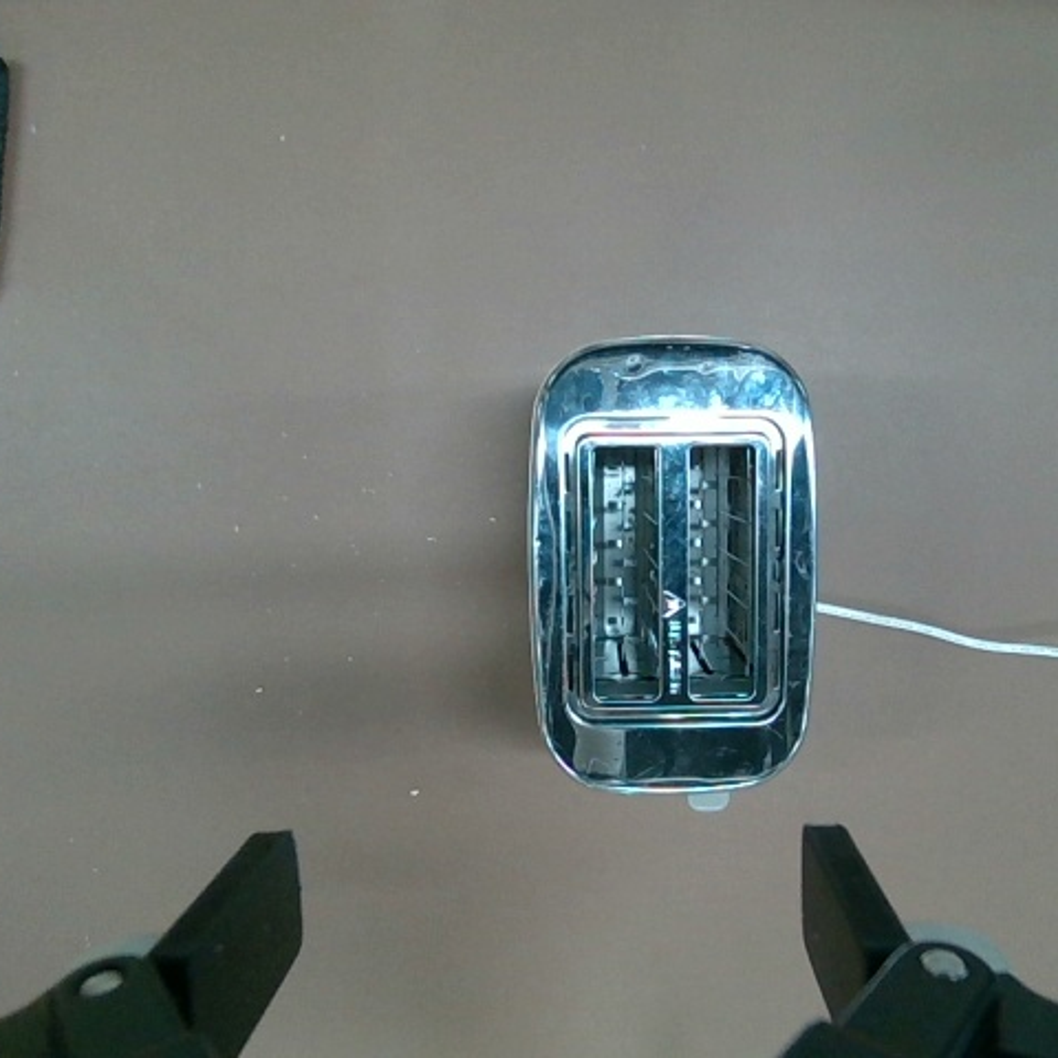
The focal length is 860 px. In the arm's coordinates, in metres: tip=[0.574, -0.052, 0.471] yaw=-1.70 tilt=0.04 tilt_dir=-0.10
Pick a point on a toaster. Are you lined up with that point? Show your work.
Toaster: pixel (668, 563)
Going straight down, the gripper lands at: (582, 602)
Gap right in the image ≈ 0.047 m
Gap up in the image ≈ 0.021 m
Image right, in the arm's axes = (cos(yaw), sin(yaw)) = (cos(-1.70), sin(-1.70)) = (-0.129, -0.992)
Image up, in the arm's axes = (-sin(yaw), cos(yaw)) = (0.992, -0.129)
Move = gap right × image right + gap up × image up = 0.047 × (-0.129, -0.992) + 0.021 × (0.992, -0.129) = (0.015, -0.049) m
Target = tip + move = (0.574, -0.052) + (0.015, -0.049) = (0.589, -0.101) m
Length of the move = √(0.015² + (-0.049)²) = 0.051 m
Lined up (within 0.02 m)? 0.051 ≥ 0.02, so no
